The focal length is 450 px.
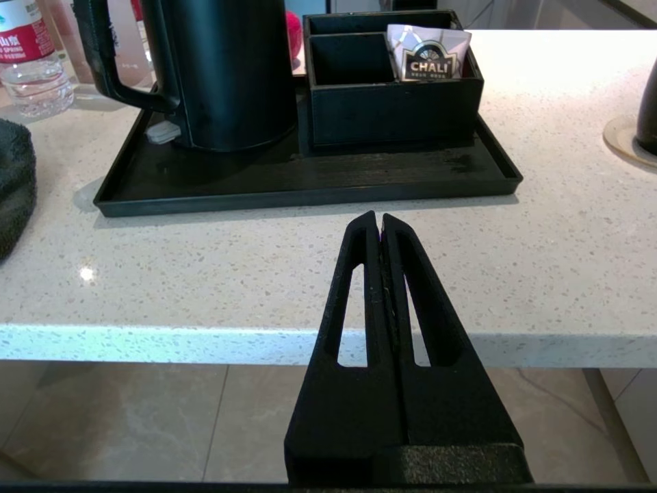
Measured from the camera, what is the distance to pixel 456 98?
426 mm

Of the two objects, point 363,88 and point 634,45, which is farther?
point 634,45

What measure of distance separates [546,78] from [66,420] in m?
1.308

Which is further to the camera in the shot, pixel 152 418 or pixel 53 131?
pixel 152 418

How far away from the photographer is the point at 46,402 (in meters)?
1.190

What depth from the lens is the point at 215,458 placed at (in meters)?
1.073

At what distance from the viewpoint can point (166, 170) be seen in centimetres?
42.2

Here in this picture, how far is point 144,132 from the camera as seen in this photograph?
47.2 centimetres

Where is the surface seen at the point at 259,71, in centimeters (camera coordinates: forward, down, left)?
(41.1, -16.0, 6.3)

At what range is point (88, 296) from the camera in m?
0.314

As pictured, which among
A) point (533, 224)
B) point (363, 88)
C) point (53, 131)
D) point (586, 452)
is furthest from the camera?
point (586, 452)

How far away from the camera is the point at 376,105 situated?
425mm

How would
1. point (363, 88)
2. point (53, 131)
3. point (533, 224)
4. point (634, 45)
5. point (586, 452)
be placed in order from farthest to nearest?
point (586, 452) > point (634, 45) > point (53, 131) > point (363, 88) > point (533, 224)

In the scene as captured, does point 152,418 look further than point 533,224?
Yes

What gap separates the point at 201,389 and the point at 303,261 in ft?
3.238

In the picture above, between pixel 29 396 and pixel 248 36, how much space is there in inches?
48.95

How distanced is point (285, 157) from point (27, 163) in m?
0.222

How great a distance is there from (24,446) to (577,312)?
131.7cm

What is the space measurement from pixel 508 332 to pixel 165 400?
110.6cm

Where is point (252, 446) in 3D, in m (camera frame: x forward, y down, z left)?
(1.087, 0.492, 0.186)

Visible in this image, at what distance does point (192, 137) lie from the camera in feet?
1.419

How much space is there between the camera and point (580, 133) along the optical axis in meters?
0.468

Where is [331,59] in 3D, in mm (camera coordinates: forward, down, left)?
(471, -196, -3)
